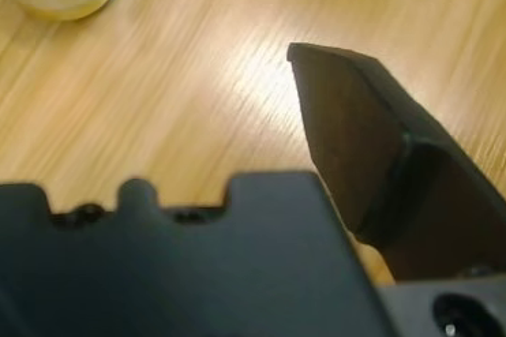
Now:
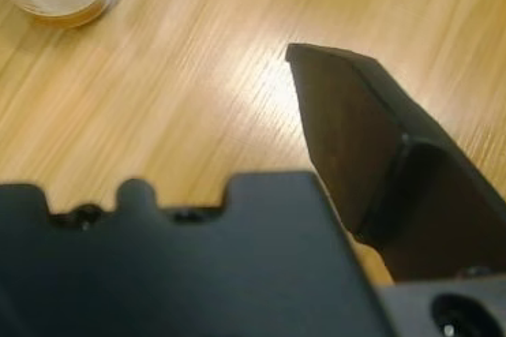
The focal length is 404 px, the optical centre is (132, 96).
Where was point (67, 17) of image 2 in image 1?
[66, 9]
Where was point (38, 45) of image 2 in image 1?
[34, 37]
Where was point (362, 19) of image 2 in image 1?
[381, 17]
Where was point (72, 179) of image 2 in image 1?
[74, 178]
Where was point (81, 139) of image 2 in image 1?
[79, 140]
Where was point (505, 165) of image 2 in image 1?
out of view
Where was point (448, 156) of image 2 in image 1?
on the gripper
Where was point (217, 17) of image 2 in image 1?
[228, 10]
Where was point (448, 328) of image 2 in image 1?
on the gripper
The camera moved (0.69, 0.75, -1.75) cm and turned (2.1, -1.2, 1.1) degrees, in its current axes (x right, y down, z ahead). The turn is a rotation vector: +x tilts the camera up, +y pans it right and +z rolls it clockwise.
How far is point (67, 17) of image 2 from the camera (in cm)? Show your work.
In image 1: (66, 9)
Lens distortion: small
Corrected for the turn = (66, 9) rotated by (-2.1, 1.2, -1.1) degrees = (74, 26)
Parallax in y = 26 - 17 = 9 px, too small to triangulate
Depth ≈ 23.7 cm
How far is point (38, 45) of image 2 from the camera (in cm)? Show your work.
In image 1: (34, 37)
Lens distortion: small
Corrected for the turn = (34, 37) rotated by (-2.1, 1.2, -1.1) degrees = (42, 54)
Parallax in y = 54 - 45 = 9 px, too small to triangulate
Depth ≈ 26.6 cm
